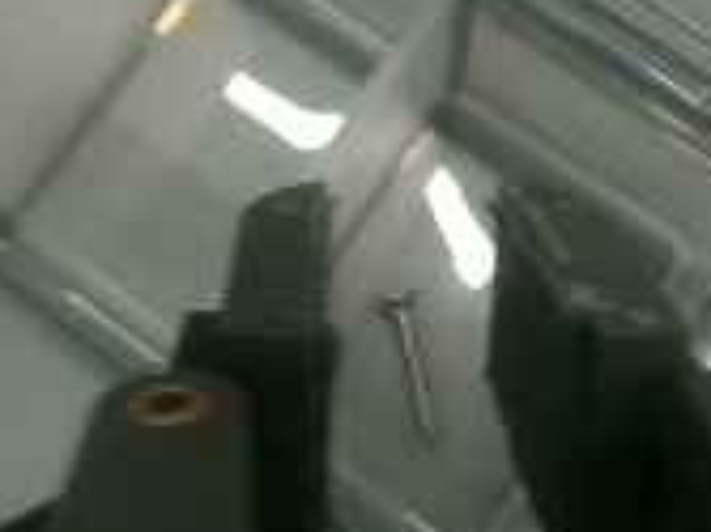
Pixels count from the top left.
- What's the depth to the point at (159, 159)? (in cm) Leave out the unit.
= 15.7
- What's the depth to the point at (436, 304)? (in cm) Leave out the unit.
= 15.0
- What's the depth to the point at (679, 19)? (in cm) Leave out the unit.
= 15.3
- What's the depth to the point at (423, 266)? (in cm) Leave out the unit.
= 15.1
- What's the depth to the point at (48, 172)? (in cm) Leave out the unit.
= 15.7
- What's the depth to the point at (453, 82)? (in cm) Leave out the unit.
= 14.7
